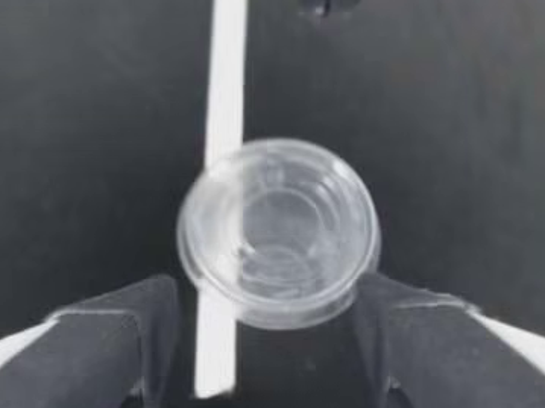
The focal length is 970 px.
Can you see a white strip? Reply YES or NO.
=> YES
the depth at the point at <179, 94>?
=> Close to 26.9 centimeters.
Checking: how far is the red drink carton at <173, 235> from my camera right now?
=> I'd need a view that shows the red drink carton, and this one doesn't.
Looking at this photo, is the cup at <280, 231> farther from the camera than the point at <28, 135>? Reply YES or NO.
=> NO
how far between the point at <433, 158> and the point at <205, 76>
=> Around 6.7 centimeters, point to point.
